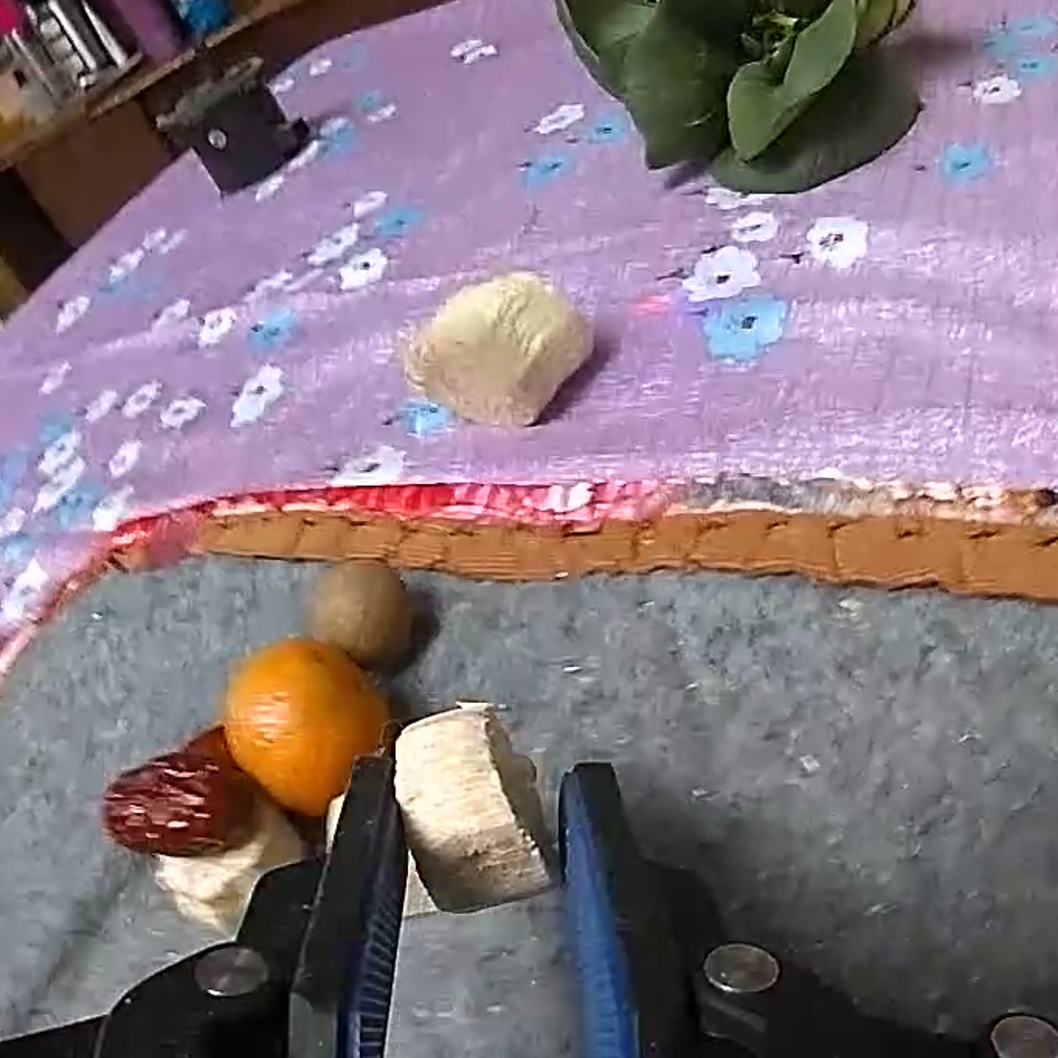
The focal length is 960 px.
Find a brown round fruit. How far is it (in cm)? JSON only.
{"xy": [359, 613], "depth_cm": 19.0}
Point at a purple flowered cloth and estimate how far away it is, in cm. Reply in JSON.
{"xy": [995, 284], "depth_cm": 20.5}
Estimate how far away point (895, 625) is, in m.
0.153
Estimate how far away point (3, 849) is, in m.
0.215
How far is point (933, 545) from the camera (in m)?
0.156
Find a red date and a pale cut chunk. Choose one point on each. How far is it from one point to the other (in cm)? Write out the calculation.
Red date: pixel (177, 810), depth ≈ 16.1 cm
Pale cut chunk: pixel (470, 824), depth ≈ 10.9 cm
Gap across the image ≈ 5.5 cm
Depth gap = 16.1 − 10.9 = 5.2 cm
Straight-line distance = √(gap across the image² + depth gap²) = √(5.5² + 5.2²) = 7.6 cm
